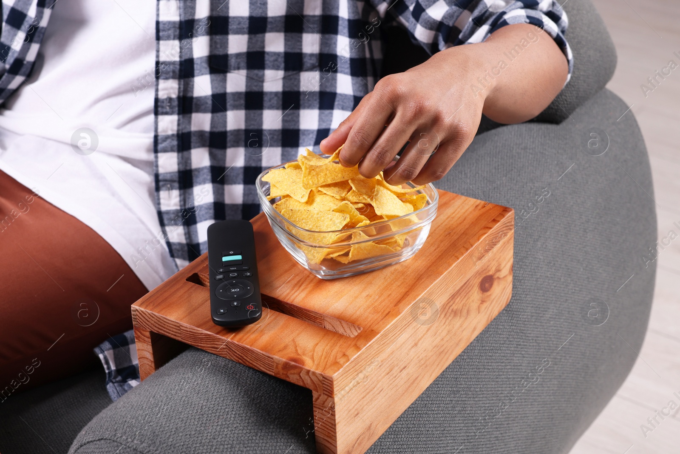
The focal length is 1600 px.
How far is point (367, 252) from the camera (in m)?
1.389
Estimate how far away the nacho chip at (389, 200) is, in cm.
139.9
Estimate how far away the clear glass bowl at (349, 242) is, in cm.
139.5
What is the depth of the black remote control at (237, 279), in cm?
138.8
